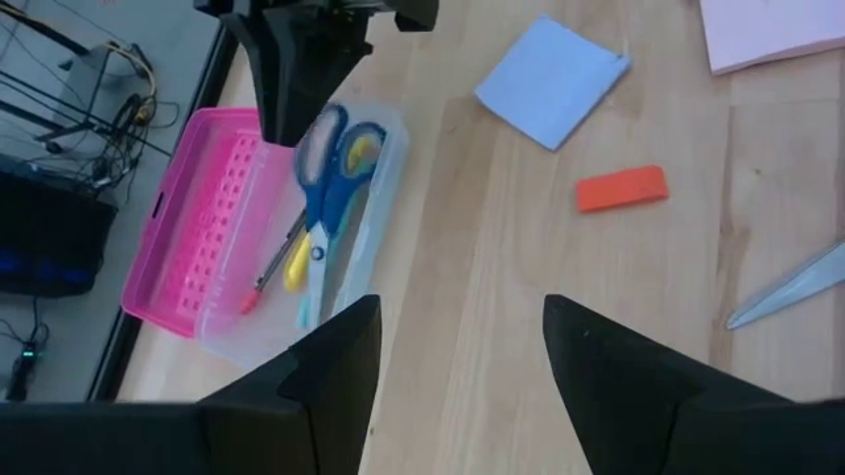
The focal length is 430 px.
- I'm teleoperating. How do I nudge the gripper in its own frame to get to the blue scissors located at column 338, row 151?
- left 8.0 cm, up 0.7 cm, forward 24.6 cm
- Sideways distance, fingertips to the blue notepad located at column 556, row 74?
- right 8.0 cm
- How far left/right must the TCP travel to sit in line with the pink notepad located at column 758, row 31?
- right 17.9 cm
- How far must the end effector move forward until its tips are level with the blue notepad located at column 556, row 74?
- 22.3 cm
- Along the tool's pointing axis, how far past the tip is the pink notepad located at column 758, row 31?
- 17.2 cm
